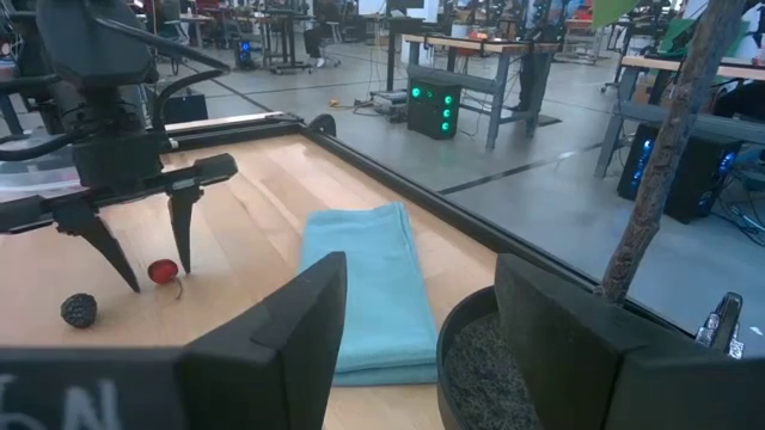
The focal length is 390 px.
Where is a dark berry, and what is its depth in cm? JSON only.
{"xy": [78, 306], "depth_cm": 29.7}
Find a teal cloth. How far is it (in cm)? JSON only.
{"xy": [386, 356], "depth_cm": 27.5}
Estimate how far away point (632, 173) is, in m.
2.642
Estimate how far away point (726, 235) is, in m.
2.271
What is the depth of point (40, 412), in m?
0.036
